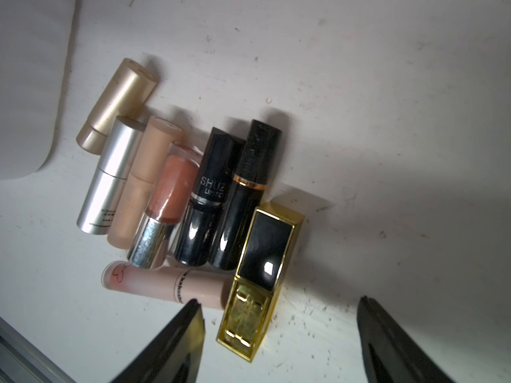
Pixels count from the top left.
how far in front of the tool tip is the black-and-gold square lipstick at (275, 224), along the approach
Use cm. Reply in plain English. Ignoring sideways offset, the black-and-gold square lipstick at (275, 224) is ahead of the fingertips along the tool axis by 2.7 centimeters.
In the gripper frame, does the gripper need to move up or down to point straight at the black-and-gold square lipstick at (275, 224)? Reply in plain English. For pointing at the black-and-gold square lipstick at (275, 224), the required vertical shift in the tool frame is up.
